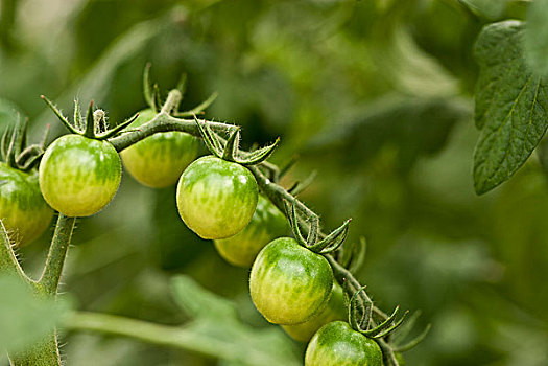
[request] what is distance between the vine stem at pixel 259,176 and the tomato calyx at pixel 91,121
Reply in plain English.
[reply] Close to 0.051 metres.
[request] From this vantage point, how far off is the vine stem at pixel 259,176? Reply in plain English.
[reply] Roughly 0.300 metres.
[request] how far apart the point at 205,198 and the green tomato at pixel 289,282
Reply in plain English.
[reply] Around 0.033 metres, point to point.
[request] At what distance from the camera does the tomato calyx at pixel 91,121 appear? Reply in plain English.
[reply] 0.282 metres or so.
[request] Between the point at 8,206 and the point at 129,94, what's the distance? Reply in plain English.
[reply] Approximately 0.130 metres.
[request] Which has the larger distance to the camera, the point at 129,94 or the point at 496,149? Reply in plain English.
[reply] It would be the point at 129,94.
[request] Please tell me the depth of the green tomato at pixel 289,282 as seen from the camera. Reply in plain English.
[reply] 0.285 metres, roughly.
